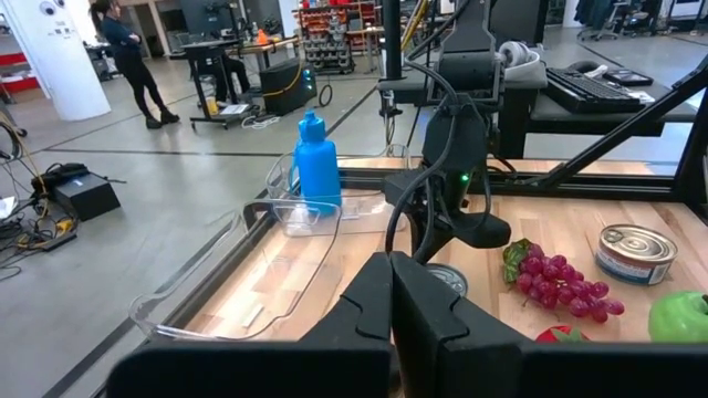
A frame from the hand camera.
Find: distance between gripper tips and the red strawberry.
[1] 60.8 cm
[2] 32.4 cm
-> 2
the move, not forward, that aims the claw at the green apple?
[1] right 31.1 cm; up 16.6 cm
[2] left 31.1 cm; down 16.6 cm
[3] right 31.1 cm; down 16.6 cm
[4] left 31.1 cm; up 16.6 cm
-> 3
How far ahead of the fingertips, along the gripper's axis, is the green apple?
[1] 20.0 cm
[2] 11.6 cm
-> 1
